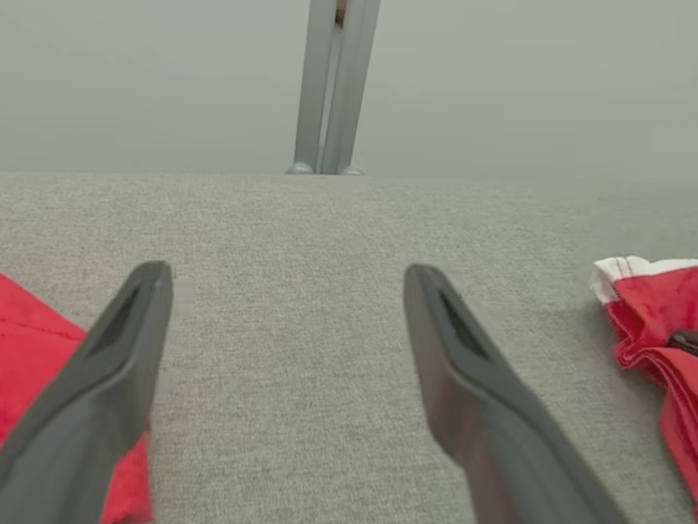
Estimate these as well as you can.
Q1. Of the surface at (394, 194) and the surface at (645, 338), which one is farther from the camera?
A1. the surface at (394, 194)

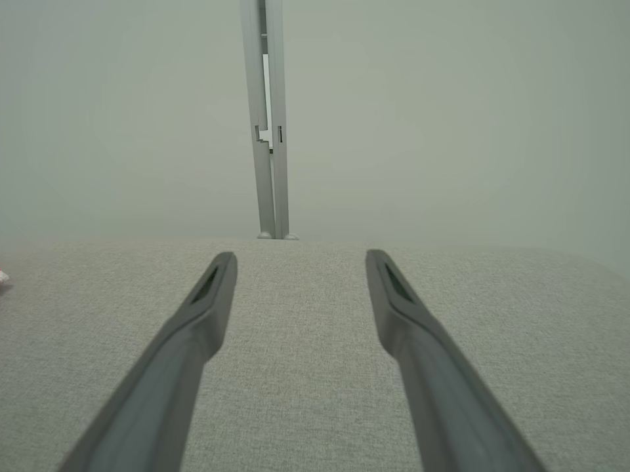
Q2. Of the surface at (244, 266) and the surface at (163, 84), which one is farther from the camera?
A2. the surface at (163, 84)

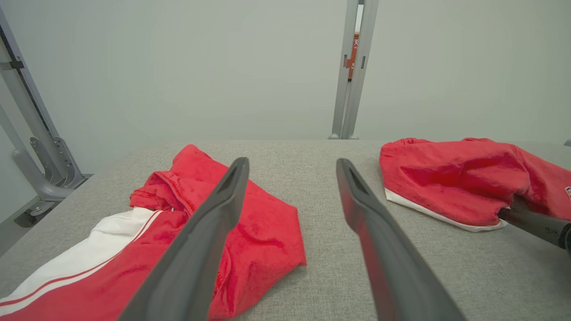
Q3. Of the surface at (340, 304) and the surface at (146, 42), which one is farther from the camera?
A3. the surface at (146, 42)

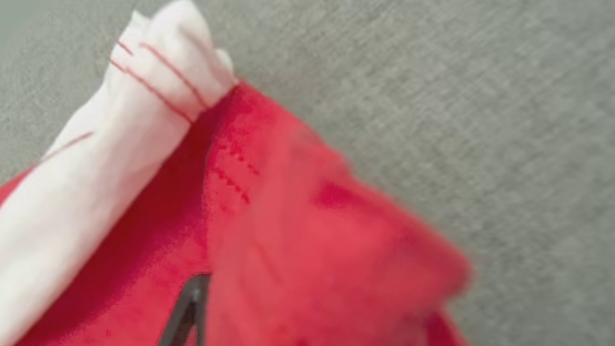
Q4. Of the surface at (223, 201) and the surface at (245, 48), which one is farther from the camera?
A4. the surface at (245, 48)

